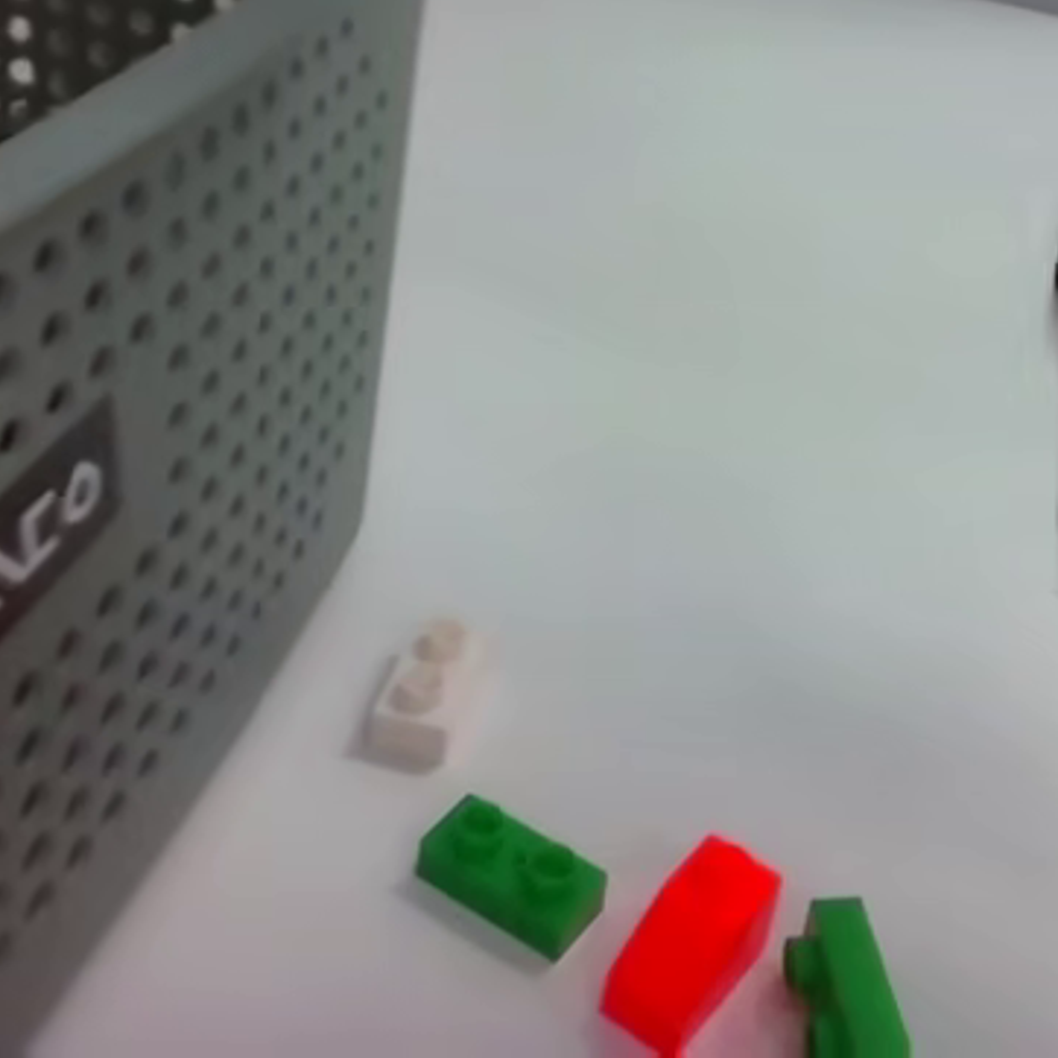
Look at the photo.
Which way would a fan aimed from the red block at column 702, row 933 at the green block at column 495, row 866 push the air, right or left as seen by the camera?
A. left
B. right
Answer: A
Measuring x from the photo's centre, increasing to the left, is the grey basket at column 39, row 401's horizontal error negative or positive?
A. positive
B. negative
Answer: A
Is it untrue that the red block at column 702, row 933 is not right of the green block at column 495, row 866?
A. yes
B. no
Answer: A
